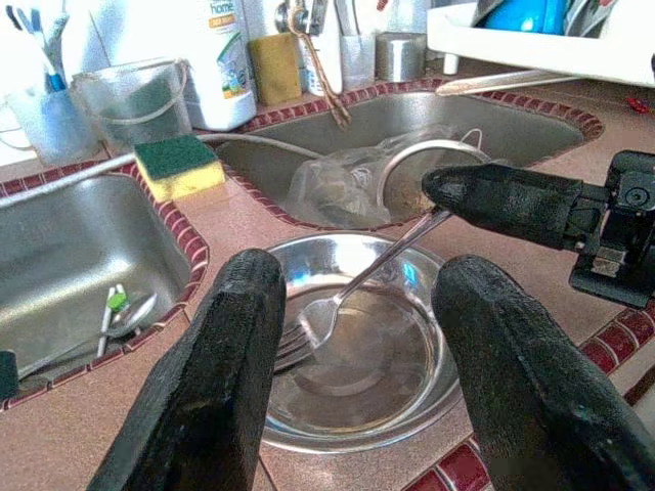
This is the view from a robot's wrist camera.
I'm trying to figure out if point 445,361 or the spoon at 378,264 is closer to the camera. Which? Answer in a sentence.
=> Of the two, point 445,361 and the spoon at 378,264, the one nearest the camera is point 445,361.
How far is the fork at 291,351 from where the picture was taken? Answer in a sentence.
=> Seen from the camera, the fork at 291,351 lies at a depth of 22.3 centimeters.
how far away is point 364,308 from the fork at 291,351
Answer in a sentence.
=> The straight-line distance between the fork at 291,351 and point 364,308 is 5.1 centimeters.
i need the depth for point 135,243
Answer in a sentence.
=> Relative to the camera, point 135,243 sits at a depth of 50.0 centimeters.
I'd like to know the distance between the spoon at 378,264 and point 36,103. Answer in a sentence.
=> distance from the spoon at 378,264 to point 36,103 is roughly 42.6 centimeters
Quick check: how far is point 613,390 from point 445,361? Answer in a sentence.
=> In the real scene, point 613,390 and point 445,361 are separated by 14.4 centimeters, point to point.
Taking point 497,291 as the closer one, how much farther is point 36,103? Tell me briefly.
=> The extra depth of point 36,103 over point 497,291 is 35.2 centimeters.
Camera distance of point 364,308? Tell me briefly.
=> The z-distance from the camera to point 364,308 is 24.3 centimeters.
